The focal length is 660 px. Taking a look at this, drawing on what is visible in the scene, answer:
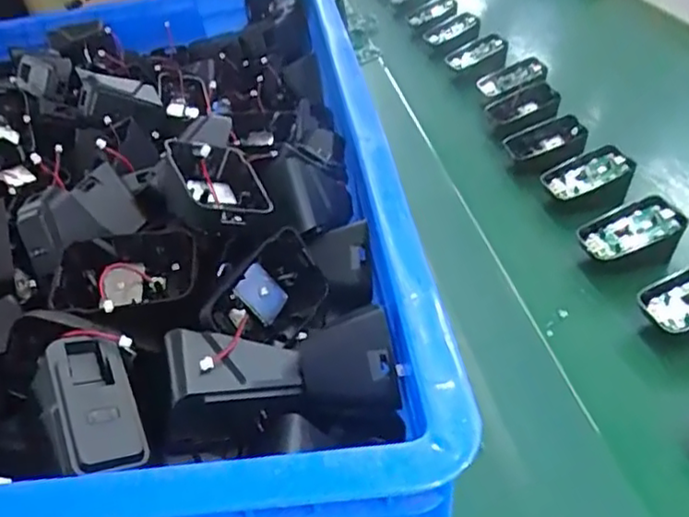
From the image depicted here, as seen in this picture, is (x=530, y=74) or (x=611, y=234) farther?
(x=530, y=74)

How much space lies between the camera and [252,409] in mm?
276

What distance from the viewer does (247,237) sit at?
33.2 centimetres

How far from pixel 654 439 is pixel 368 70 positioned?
60.1cm

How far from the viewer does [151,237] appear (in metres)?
0.33

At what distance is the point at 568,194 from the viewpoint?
0.57 meters

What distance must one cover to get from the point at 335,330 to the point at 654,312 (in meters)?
0.27

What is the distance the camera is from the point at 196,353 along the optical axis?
275mm

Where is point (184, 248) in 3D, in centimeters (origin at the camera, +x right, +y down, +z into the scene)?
(-8.0, -0.5, 32.6)

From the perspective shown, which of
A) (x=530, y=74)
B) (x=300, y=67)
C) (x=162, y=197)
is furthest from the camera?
(x=530, y=74)

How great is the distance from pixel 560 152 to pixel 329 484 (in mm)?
481

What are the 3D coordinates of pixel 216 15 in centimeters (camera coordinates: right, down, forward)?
(-15.7, -29.7, 79.8)

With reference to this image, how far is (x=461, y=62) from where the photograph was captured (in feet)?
2.74

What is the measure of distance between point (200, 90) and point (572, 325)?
40.7 cm

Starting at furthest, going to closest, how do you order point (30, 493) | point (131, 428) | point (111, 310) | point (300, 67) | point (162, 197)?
point (300, 67) → point (162, 197) → point (111, 310) → point (131, 428) → point (30, 493)

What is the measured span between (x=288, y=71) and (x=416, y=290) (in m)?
0.43

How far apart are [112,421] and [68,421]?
0.66 inches

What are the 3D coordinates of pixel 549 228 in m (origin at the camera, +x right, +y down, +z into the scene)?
(0.173, -0.025, 0.570)

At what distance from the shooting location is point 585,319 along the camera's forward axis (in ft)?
1.58

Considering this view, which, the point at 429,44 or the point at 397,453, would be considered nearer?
the point at 397,453

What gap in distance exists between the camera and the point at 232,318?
317 mm

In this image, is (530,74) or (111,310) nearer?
(111,310)

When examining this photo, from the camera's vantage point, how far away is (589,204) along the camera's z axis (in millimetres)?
569
